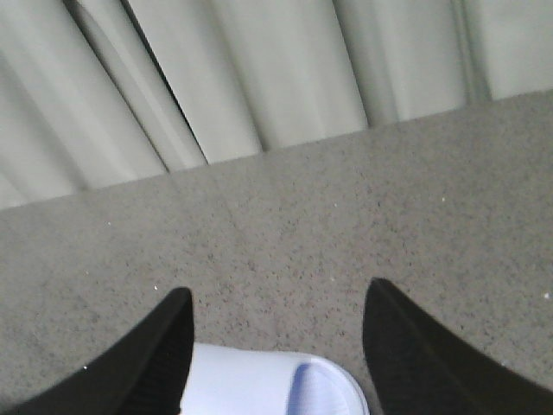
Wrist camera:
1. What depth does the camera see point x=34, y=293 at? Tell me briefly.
Close to 21.4 inches.
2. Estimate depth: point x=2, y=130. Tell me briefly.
Estimated at 27.5 inches.
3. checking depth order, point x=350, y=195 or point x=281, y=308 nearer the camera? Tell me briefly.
The nearer one is point x=281, y=308.
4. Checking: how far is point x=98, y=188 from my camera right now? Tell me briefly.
Roughly 29.6 inches from the viewpoint.
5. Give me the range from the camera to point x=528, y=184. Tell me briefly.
It's 16.7 inches away.
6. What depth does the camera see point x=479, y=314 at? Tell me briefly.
Around 12.9 inches.
